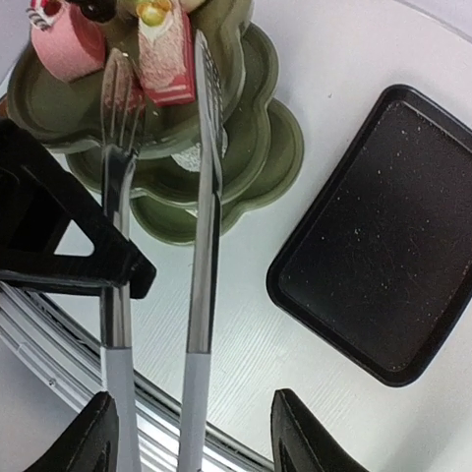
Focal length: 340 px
- How far to go forward till I'm level with the red-and-white slice?
- 142 millimeters.
- How far to go forward till I'm level with the pink cake?
- 159 millimeters.
- Q: in the gripper frame, how should the end effector translate to align with the pink cake?
- 81 millimeters left; 120 millimeters up.
- How far laterally do the gripper fingers have to travel to be aligned with the red-and-white slice?
- 16 millimeters left.
- Say whether I should move up or down, in my camera's view, to point at the red-and-white slice.
- Up.
